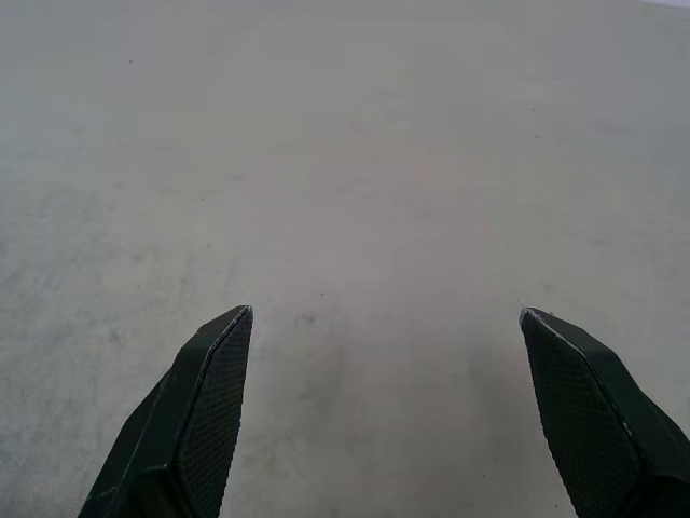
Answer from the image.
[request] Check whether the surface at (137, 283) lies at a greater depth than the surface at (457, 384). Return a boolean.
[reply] True
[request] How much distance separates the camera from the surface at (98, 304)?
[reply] 16.4 centimeters
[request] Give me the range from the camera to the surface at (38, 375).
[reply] 14.4 centimeters
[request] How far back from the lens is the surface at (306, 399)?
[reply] 14.0 centimeters
